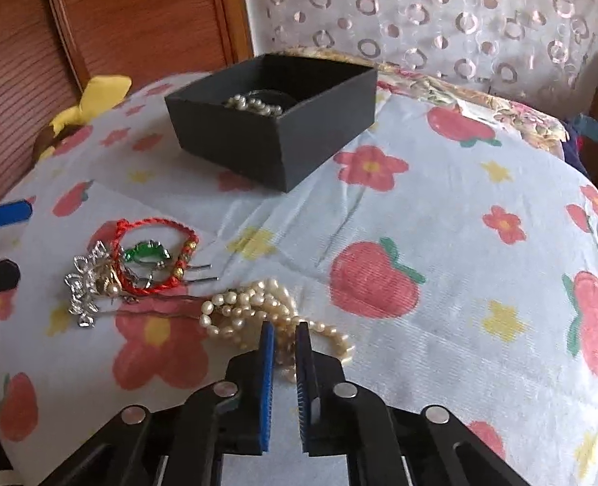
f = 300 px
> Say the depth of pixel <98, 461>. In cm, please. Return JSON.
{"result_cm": 4.3}
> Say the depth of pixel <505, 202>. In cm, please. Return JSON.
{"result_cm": 18.2}
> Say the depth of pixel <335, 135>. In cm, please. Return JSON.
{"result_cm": 20.6}
